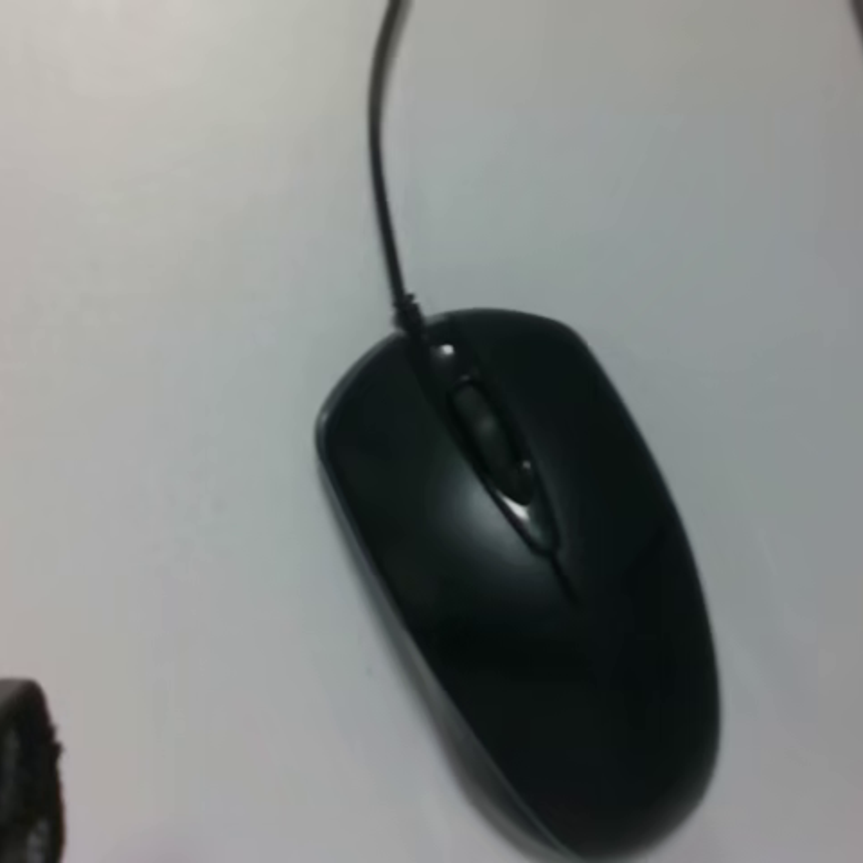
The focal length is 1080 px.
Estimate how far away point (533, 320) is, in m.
0.21
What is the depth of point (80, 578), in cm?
21.2
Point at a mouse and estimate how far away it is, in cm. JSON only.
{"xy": [511, 513], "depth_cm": 19.5}
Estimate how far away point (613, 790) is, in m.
0.20
